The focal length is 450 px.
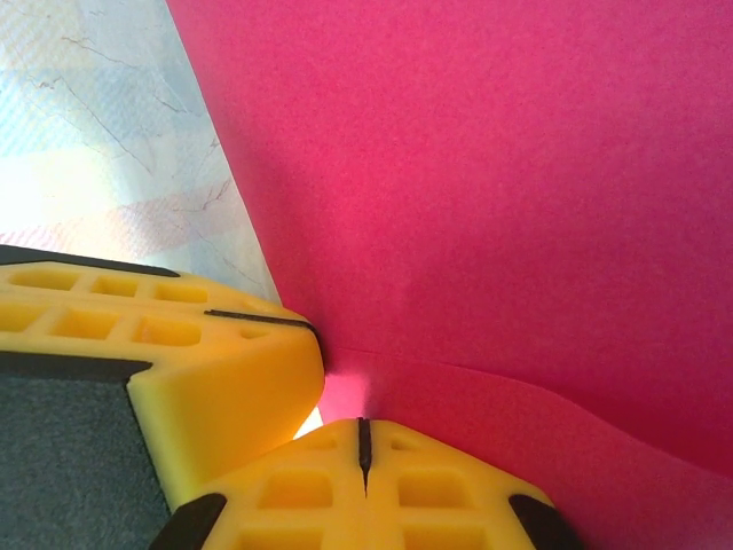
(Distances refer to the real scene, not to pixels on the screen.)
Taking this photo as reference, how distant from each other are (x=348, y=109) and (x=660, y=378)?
5.3cm

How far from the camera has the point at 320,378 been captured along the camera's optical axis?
9.2cm

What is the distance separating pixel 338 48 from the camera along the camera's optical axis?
2.54 inches

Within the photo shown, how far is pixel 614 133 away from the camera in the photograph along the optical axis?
4.5 cm

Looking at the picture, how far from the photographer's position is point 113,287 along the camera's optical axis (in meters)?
0.091

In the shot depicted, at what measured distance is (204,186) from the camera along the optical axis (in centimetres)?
10.8

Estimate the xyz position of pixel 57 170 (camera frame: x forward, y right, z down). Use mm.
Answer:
(187, -127, -45)

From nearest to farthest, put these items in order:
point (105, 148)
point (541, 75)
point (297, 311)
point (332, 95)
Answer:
point (541, 75)
point (332, 95)
point (297, 311)
point (105, 148)

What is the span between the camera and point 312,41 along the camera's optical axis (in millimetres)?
67

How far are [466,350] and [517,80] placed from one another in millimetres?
37

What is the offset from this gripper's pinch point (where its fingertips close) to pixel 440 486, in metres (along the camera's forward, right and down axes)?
(-0.022, 0.011, -0.002)

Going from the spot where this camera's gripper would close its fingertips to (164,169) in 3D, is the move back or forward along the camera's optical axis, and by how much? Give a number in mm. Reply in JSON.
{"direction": "forward", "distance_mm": 26}

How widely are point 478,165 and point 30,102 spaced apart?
20.3 centimetres

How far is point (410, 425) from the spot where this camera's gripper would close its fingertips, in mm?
15

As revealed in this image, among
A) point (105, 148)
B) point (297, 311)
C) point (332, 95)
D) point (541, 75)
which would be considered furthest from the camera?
point (105, 148)

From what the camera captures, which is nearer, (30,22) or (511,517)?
(511,517)

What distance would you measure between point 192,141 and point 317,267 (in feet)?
0.152

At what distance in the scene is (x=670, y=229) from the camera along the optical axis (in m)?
0.044

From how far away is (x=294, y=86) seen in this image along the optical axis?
7.3 centimetres

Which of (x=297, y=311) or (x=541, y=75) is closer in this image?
(x=541, y=75)

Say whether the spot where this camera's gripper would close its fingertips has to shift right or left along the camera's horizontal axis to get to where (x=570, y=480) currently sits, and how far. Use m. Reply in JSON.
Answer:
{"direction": "right", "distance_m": 0.027}

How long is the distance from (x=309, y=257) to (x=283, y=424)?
0.032m

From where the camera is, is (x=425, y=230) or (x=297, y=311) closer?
(x=425, y=230)

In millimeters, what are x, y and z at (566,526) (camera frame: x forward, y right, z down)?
(55, 26, 31)

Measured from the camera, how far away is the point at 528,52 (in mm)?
48

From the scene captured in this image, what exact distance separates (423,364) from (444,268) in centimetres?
1.8

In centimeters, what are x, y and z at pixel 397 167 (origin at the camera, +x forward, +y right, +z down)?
(6.5, 0.5, -1.6)
